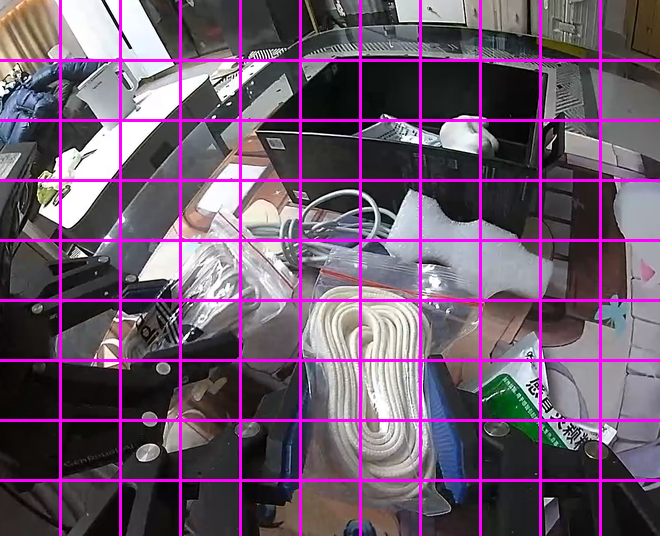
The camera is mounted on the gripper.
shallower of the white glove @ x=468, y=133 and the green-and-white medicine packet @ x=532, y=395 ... the green-and-white medicine packet
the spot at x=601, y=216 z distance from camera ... 0.183 m
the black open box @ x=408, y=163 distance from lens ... 0.173 m
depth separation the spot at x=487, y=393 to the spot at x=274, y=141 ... 0.067 m
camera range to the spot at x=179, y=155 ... 0.403 m
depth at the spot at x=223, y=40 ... 1.986 m
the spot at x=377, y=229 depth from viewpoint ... 0.200 m
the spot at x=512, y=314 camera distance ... 0.171 m
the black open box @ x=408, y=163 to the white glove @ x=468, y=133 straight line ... 0.078 m
